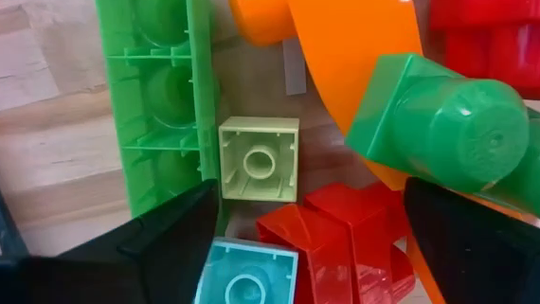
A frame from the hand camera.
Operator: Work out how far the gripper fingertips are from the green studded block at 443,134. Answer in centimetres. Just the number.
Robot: 5.3
